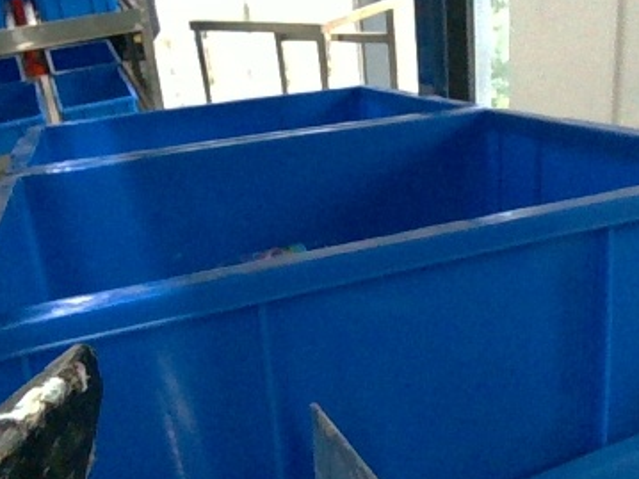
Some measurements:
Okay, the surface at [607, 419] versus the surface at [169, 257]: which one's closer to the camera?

The surface at [607, 419].

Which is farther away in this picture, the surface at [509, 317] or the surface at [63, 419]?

The surface at [509, 317].

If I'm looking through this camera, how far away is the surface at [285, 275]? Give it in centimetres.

32.2 cm.

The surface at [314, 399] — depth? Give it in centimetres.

35.2 cm.

